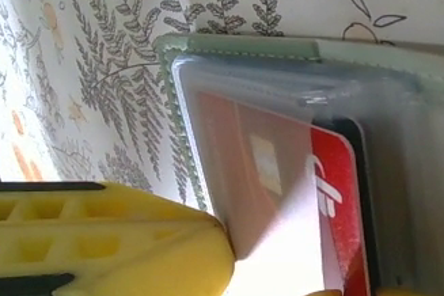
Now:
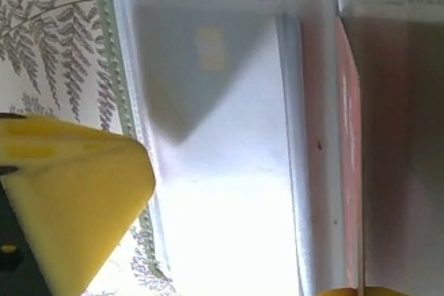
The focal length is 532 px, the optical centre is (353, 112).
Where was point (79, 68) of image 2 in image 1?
[154, 129]
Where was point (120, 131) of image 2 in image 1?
[195, 203]
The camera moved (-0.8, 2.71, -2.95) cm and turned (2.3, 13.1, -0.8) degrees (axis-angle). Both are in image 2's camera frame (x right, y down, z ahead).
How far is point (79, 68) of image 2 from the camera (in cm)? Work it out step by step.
In image 1: (154, 129)
Lens distortion: small
Without the rotation = (154, 129) rotated by (-2.3, -13.1, 0.8) degrees = (-2, 150)
Parallax in y = 150 - 68 = 82 px
Pixels from centre = 150 - 112 = 38 px
Depth = (focal length × move down - pixels from centre × move ahead) / parallax = (532 × 2.71 - 38 × (-2.95)) / 82 = (1441.72 - (-112.1)) / 82 = 1553.82 / 82 = 18.9 cm
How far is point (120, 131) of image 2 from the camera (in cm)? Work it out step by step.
In image 1: (195, 203)
Lens distortion: small
Without the rotation = (195, 203) rotated by (-2.3, -13.1, 0.8) degrees = (47, 233)
Parallax in y = 233 - 131 = 102 px
Pixels from centre = 233 - 112 = 121 px
Depth = (focal length × move down - pixels from centre × move ahead) / parallax = (532 × 2.71 - 121 × (-2.95)) / 102 = (1441.72 - (-356.95)) / 102 = 1798.67 / 102 = 17.6 cm
